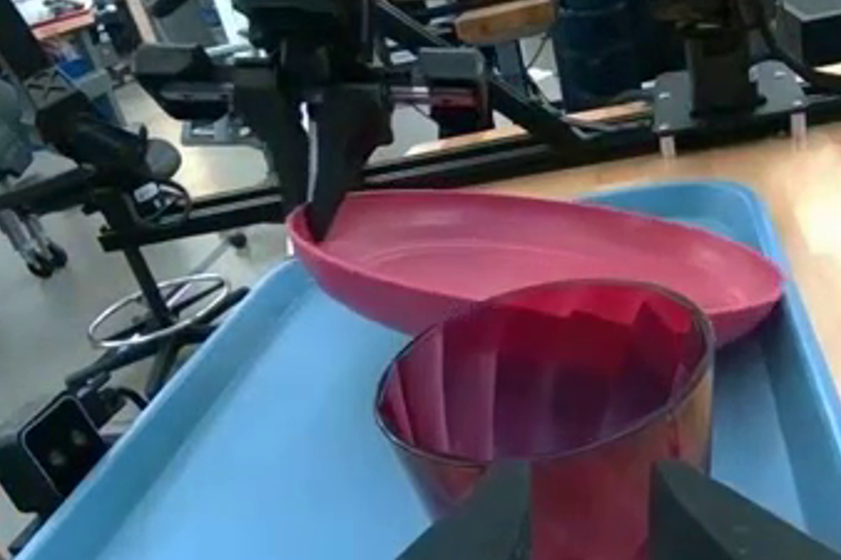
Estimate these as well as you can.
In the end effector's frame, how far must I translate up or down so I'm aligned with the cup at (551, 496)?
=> 3.4 cm down
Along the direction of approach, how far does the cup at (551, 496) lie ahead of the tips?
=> 6.4 cm
